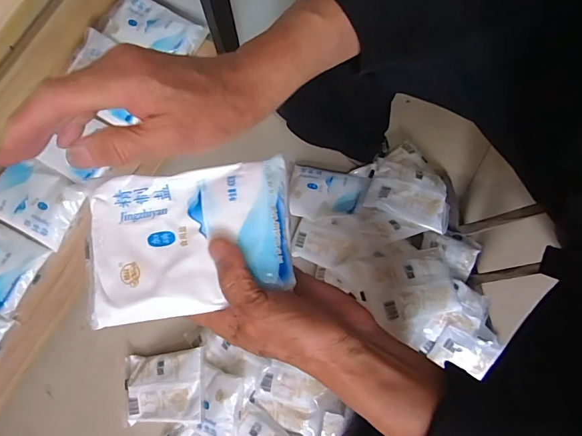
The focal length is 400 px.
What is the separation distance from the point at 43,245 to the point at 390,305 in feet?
1.82

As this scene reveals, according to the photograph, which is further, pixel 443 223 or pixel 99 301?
pixel 443 223

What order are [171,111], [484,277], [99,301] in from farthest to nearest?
[484,277] → [99,301] → [171,111]

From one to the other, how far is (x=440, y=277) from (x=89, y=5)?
76.3 centimetres

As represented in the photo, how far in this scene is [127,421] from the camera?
2.257 feet

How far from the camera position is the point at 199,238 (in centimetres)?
29.3

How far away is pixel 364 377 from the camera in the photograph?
25.0cm

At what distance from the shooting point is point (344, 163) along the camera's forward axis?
807mm

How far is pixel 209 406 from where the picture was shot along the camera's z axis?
641 mm

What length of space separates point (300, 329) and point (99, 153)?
15.9cm

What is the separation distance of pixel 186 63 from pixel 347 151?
1.733ft

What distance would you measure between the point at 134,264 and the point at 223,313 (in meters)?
0.07

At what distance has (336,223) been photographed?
0.73m

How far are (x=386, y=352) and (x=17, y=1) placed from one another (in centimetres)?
39.5

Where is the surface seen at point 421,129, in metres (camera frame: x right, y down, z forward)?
(0.269, -0.182, 0.822)

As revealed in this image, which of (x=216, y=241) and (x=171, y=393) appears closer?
(x=216, y=241)

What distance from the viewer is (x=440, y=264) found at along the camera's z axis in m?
0.66

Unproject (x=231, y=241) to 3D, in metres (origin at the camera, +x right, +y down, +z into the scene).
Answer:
(-0.042, 0.016, 0.285)

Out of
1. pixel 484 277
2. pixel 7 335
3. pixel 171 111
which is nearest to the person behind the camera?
pixel 171 111

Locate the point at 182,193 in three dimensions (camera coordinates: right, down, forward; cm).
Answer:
(-8.0, -1.9, 29.7)

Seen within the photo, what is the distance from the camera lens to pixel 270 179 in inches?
11.66

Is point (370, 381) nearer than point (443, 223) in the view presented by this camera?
Yes

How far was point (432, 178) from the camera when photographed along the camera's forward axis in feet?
2.42
